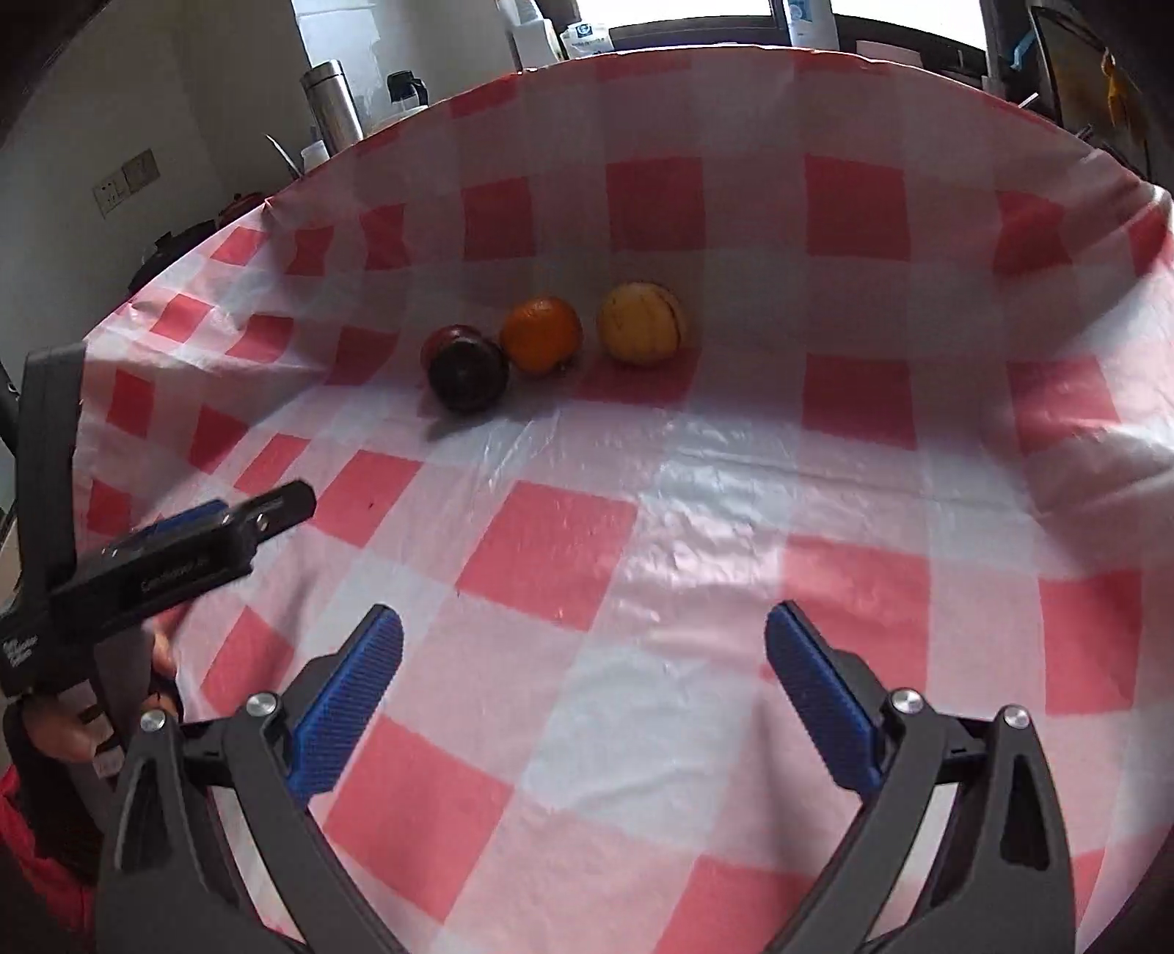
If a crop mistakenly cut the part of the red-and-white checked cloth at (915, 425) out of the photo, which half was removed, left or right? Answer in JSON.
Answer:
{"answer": "right"}
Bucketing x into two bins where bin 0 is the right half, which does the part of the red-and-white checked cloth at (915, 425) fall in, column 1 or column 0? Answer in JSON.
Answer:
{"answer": "column 0"}
